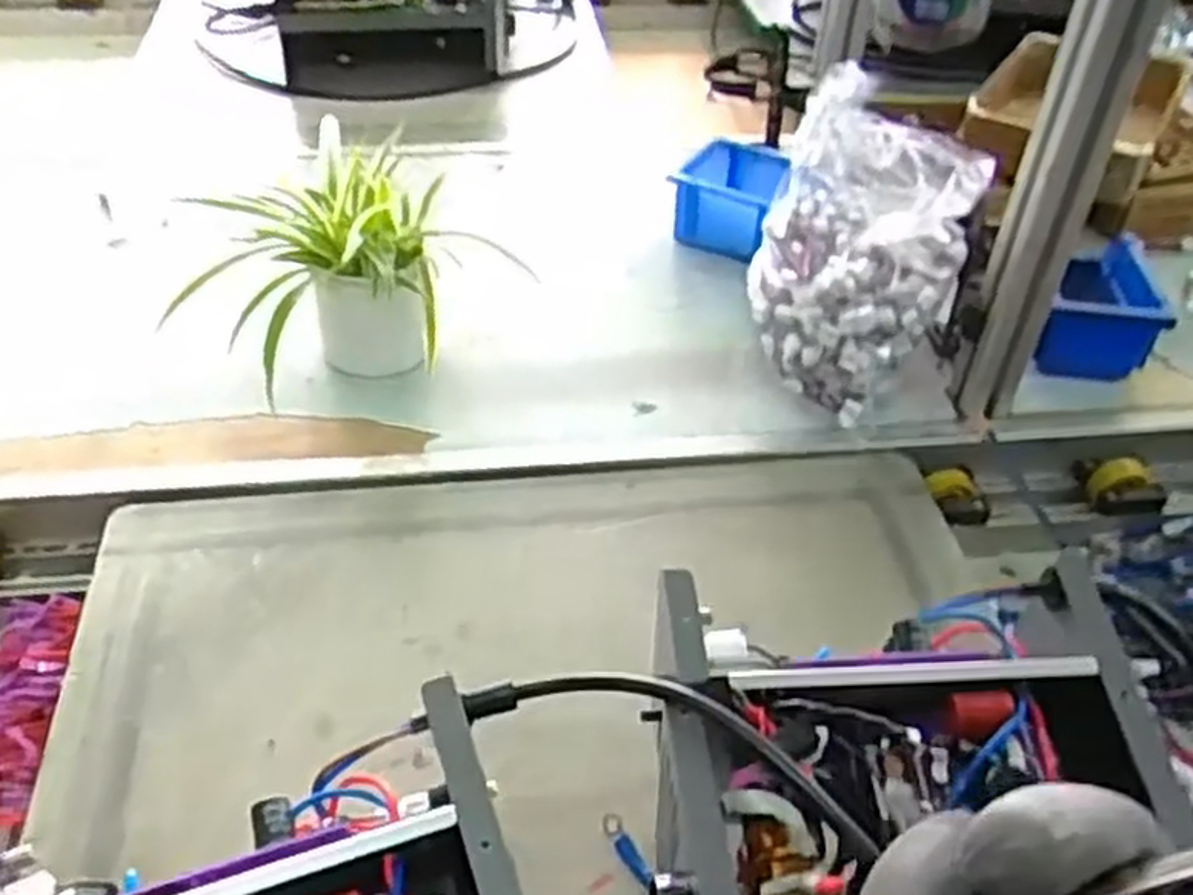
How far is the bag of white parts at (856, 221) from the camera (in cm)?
83.7
